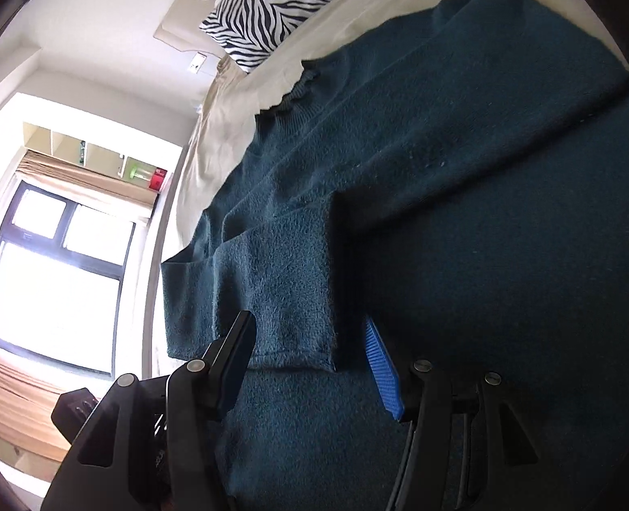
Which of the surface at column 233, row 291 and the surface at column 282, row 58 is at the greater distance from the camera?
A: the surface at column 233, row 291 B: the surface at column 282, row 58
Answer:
B
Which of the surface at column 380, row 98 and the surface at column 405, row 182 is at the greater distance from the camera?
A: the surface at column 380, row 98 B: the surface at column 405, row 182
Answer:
A
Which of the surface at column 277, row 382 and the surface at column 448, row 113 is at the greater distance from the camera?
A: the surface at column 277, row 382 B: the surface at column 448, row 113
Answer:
A
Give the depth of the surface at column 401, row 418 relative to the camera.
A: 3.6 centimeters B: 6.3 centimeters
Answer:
B
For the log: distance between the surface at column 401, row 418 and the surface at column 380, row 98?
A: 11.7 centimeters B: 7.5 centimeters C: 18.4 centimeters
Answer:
C
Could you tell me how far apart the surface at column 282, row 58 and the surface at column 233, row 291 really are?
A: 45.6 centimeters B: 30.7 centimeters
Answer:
A
